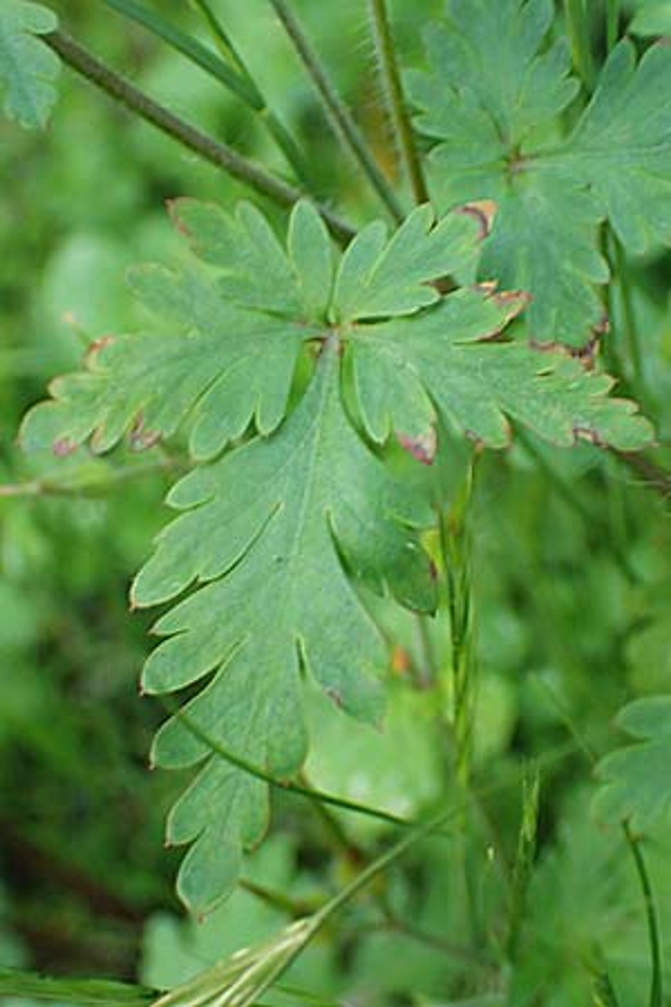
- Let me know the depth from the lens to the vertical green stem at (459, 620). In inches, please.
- 11.8 inches
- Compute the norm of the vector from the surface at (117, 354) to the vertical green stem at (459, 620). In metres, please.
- 0.058 metres
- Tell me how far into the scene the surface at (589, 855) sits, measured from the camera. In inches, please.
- 15.8 inches
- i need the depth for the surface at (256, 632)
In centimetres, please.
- 29.5 centimetres
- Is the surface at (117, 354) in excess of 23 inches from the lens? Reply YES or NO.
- NO
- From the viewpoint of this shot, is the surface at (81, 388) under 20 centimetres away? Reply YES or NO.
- NO
